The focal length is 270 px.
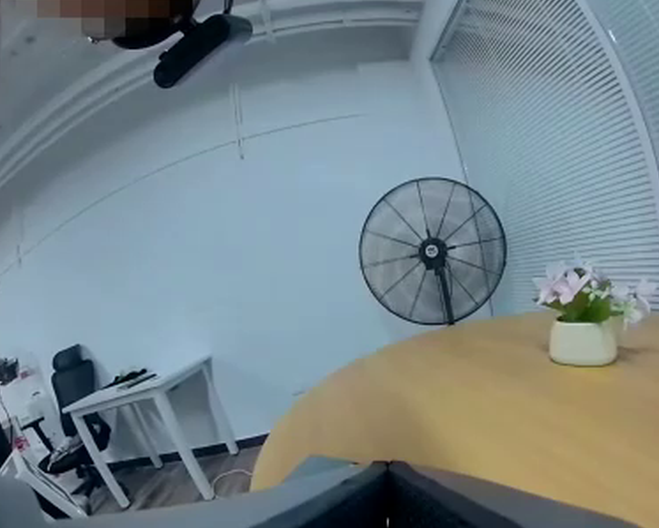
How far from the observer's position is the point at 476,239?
1.25 meters

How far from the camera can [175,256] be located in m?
1.88

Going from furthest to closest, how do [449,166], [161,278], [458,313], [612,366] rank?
[161,278] > [449,166] > [458,313] > [612,366]

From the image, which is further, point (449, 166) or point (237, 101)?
point (237, 101)

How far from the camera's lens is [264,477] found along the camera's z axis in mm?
285

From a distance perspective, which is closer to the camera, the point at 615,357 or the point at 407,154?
the point at 615,357

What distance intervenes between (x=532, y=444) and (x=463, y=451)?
0.08 metres

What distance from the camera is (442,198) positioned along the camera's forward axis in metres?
1.32

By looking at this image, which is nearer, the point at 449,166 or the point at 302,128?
the point at 449,166

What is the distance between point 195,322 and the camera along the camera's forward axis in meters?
1.82

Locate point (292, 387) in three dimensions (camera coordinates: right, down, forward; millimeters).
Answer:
(-283, 838, 1730)

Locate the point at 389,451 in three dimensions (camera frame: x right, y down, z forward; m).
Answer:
(0.068, 0.232, 0.273)

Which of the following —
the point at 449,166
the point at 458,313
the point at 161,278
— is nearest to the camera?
the point at 458,313

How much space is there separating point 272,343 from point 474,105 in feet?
6.24

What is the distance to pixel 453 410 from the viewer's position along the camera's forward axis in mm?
321

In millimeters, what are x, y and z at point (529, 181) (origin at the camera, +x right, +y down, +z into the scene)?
(852, -419, 995)

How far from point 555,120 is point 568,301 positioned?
894 mm

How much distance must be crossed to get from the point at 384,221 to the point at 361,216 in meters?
0.38

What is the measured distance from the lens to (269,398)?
1733 mm

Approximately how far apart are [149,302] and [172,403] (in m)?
0.76

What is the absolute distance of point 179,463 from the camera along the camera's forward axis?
5.606 ft

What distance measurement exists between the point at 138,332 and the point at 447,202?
2271 millimetres

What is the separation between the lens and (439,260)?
1355 mm
